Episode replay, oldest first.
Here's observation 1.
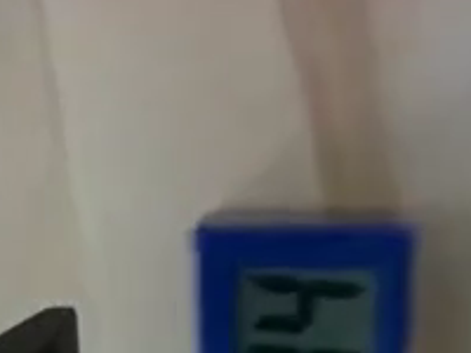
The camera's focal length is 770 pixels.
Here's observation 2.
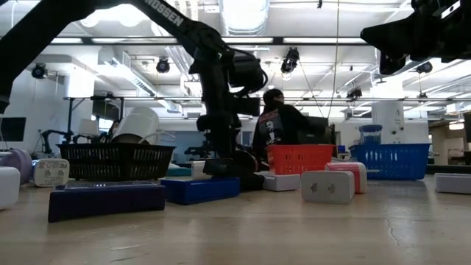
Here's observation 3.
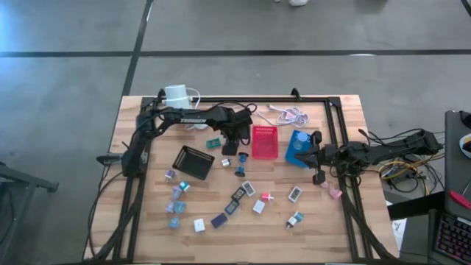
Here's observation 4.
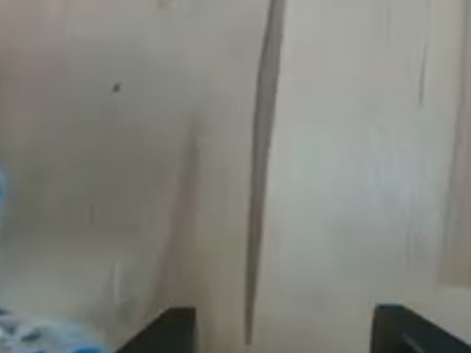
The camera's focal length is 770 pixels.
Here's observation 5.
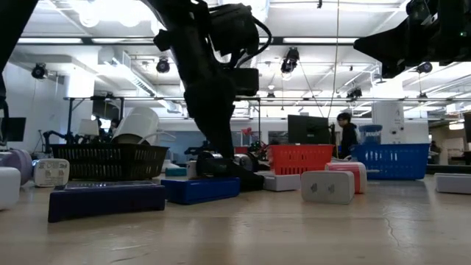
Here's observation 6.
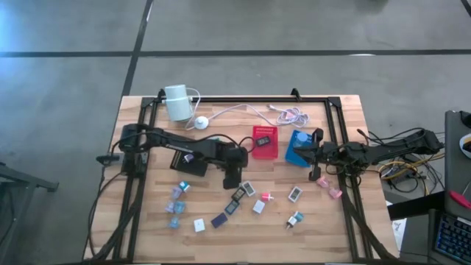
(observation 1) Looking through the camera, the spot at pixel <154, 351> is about 136 millimetres away.
